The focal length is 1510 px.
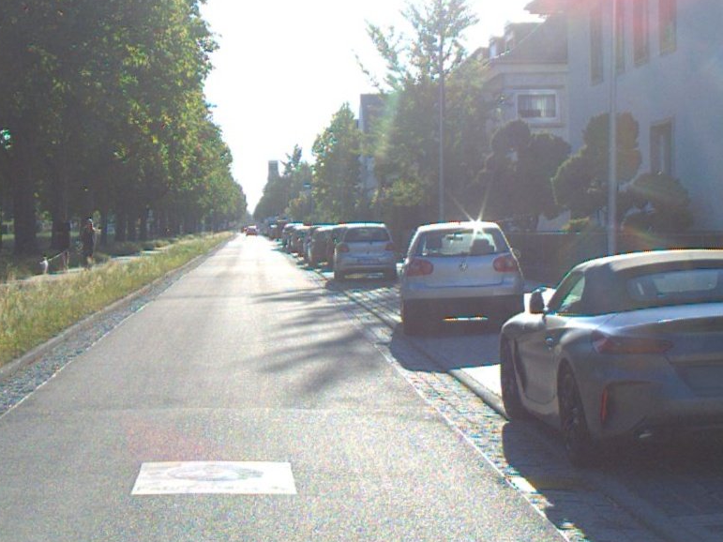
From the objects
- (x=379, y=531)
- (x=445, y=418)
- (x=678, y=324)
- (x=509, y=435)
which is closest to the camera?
(x=379, y=531)

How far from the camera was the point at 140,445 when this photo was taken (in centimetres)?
1084

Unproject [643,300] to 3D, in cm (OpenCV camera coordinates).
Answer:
(184, 18, 1006)

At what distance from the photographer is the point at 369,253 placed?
41.2 metres

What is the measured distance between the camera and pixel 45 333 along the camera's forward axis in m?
20.3

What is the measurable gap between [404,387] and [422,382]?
0.46 metres

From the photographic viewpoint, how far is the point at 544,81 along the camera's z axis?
57.7 metres

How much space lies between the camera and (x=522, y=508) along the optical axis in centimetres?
871

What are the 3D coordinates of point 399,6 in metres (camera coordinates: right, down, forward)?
(1.45, -9.53, 57.06)

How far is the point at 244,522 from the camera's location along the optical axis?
804 cm

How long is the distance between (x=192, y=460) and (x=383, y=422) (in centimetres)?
248

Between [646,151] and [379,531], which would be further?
[646,151]

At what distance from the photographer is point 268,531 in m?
7.86

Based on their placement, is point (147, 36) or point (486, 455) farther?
point (147, 36)

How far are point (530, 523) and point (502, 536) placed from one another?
266 millimetres

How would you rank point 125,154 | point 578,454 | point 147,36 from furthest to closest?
point 125,154, point 147,36, point 578,454

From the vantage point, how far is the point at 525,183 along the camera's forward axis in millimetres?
42510

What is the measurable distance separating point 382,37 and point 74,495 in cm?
5060

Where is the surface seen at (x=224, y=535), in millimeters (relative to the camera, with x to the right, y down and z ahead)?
(-695, 1279, 7670)

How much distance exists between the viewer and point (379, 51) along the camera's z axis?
5850cm

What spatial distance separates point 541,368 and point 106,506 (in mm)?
4156

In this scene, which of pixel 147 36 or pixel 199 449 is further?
pixel 147 36

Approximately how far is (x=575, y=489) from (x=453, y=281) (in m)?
11.8
